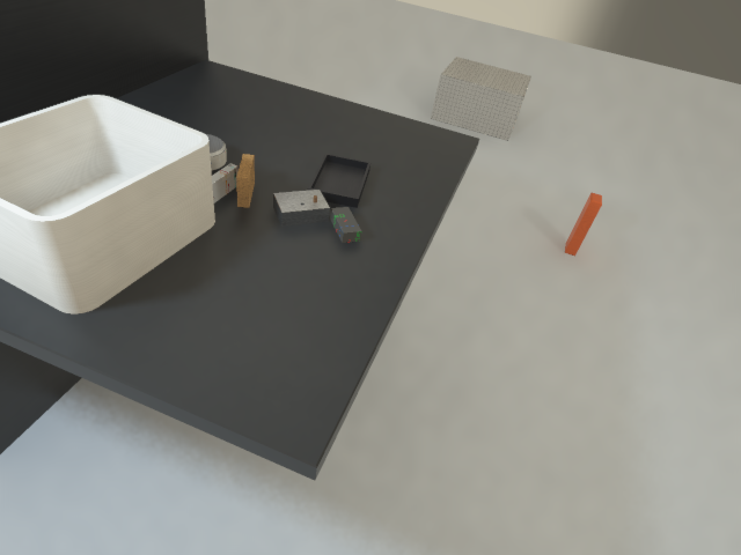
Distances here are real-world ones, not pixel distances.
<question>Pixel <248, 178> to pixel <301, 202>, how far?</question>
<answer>About 8.9 centimeters.</answer>
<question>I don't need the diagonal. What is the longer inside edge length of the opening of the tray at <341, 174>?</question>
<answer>About 12.6 centimeters.</answer>
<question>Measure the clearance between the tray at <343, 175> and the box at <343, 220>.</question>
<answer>About 3.2 centimeters.</answer>
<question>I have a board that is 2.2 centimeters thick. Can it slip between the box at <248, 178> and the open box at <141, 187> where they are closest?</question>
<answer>Yes.</answer>
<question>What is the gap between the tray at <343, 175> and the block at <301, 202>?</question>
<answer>About 0.9 centimeters.</answer>
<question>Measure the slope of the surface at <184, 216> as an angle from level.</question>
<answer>About 90 degrees.</answer>
